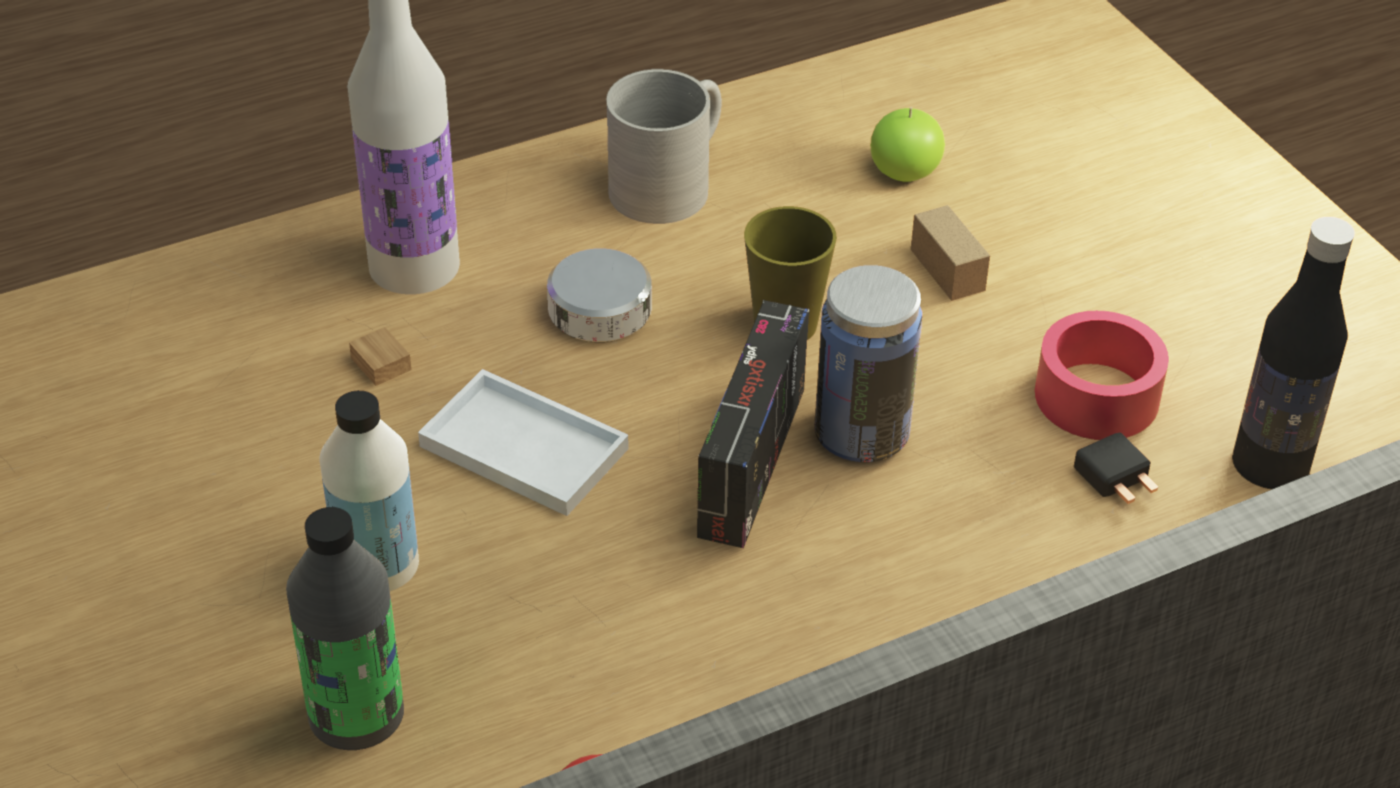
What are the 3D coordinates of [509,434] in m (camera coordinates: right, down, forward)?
(-0.148, 0.031, 1.747)

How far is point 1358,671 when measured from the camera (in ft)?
3.606

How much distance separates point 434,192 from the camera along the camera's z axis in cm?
180.8

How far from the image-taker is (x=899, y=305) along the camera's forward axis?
1648 millimetres

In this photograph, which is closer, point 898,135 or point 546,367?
point 546,367

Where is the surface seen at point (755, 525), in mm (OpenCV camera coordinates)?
(41, 98, 1684)

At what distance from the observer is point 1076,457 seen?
1718mm

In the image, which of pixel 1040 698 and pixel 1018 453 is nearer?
pixel 1040 698

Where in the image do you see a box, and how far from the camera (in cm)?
(752, 424), 163.7 cm

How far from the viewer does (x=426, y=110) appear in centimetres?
175.2

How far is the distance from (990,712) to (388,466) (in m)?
0.693

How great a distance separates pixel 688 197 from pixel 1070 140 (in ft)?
1.193

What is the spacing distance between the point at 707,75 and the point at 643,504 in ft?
6.287

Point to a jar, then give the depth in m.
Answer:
(867, 363), 1.655 m

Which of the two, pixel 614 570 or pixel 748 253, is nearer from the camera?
pixel 614 570

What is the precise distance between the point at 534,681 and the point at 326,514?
0.745 ft

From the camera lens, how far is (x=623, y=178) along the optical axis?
1919mm

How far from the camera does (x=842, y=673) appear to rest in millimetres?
913

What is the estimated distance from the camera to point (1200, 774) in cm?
109.0
